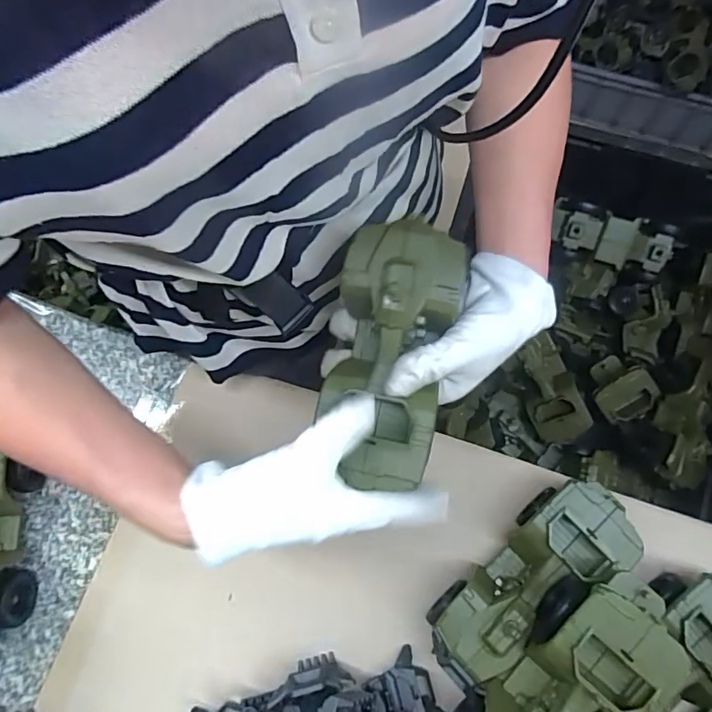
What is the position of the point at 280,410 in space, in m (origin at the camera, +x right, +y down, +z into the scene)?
(-0.072, 0.053, 0.515)

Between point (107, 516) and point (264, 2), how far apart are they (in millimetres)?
465

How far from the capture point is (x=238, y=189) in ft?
0.841

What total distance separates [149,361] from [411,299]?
32.8 cm

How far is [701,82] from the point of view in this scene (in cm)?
112.6

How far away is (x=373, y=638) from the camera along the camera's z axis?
1.517ft

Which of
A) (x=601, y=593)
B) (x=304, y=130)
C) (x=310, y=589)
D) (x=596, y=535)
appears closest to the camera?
(x=304, y=130)

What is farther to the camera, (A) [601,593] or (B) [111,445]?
(A) [601,593]

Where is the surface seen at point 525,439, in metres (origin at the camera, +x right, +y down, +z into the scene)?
(0.256, 0.126, 0.773)

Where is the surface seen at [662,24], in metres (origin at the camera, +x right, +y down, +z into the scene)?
(0.710, -0.764, 1.180)

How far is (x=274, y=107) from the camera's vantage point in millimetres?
228

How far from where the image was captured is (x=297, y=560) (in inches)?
19.24

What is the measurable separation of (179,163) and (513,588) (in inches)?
15.19

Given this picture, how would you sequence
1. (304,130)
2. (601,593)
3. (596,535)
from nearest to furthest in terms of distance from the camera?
(304,130) → (601,593) → (596,535)

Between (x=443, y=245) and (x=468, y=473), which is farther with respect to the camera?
(x=468, y=473)

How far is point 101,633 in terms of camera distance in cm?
48.1

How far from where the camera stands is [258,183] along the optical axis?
0.261 m

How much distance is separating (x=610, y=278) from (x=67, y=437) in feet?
2.294

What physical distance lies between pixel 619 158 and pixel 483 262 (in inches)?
17.18

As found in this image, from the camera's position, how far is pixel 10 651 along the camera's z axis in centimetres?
48.4

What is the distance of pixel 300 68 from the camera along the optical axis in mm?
217

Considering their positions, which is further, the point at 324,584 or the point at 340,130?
the point at 324,584

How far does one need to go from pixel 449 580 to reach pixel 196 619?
22.9 cm
